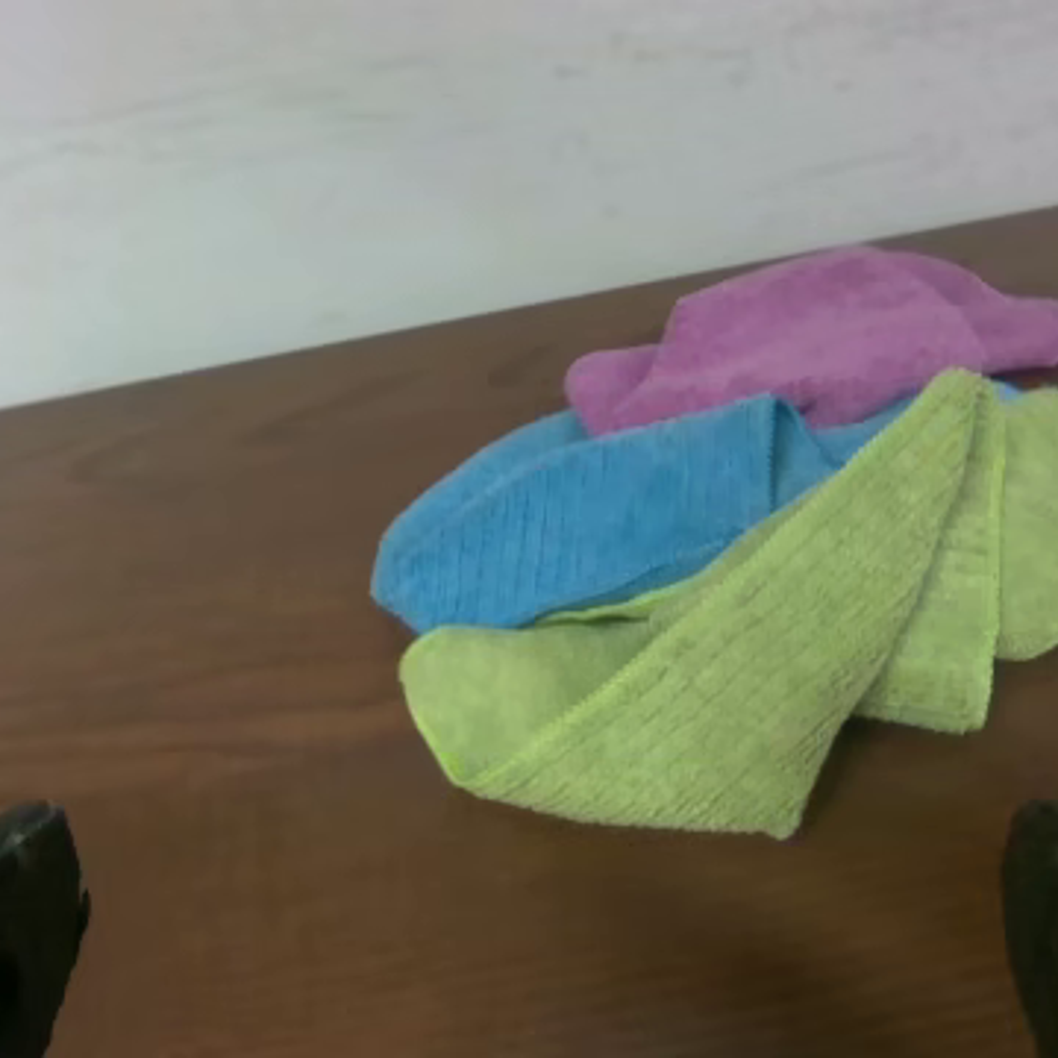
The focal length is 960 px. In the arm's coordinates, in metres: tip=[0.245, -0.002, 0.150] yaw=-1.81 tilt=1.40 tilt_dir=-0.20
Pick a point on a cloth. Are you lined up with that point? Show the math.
Cloth: at (833, 327)
Where the gripper would land if lowered straight down: below the image
Offset right in the image ≈ 0.116 m
Offset up in the image ≈ 0.349 m
Image right, in the arm's axes = (cos(yaw), sin(yaw)) = (cos(-1.81), sin(-1.81)) = (-0.237, -0.972)
Image up, in the arm's axes = (-sin(yaw), cos(yaw)) = (0.972, -0.237)
Move = offset right × image right + offset up × image up = 0.116 × (-0.237, -0.972) + 0.349 × (0.972, -0.237) = (0.312, -0.195) m
Target = tip + move = (0.245, -0.002) + (0.312, -0.195) = (0.557, -0.197) m
Length of the move = √(0.312² + (-0.195)²) = 0.368 m
Lined up (within 0.02 m)? 0.368 ≥ 0.02, so no
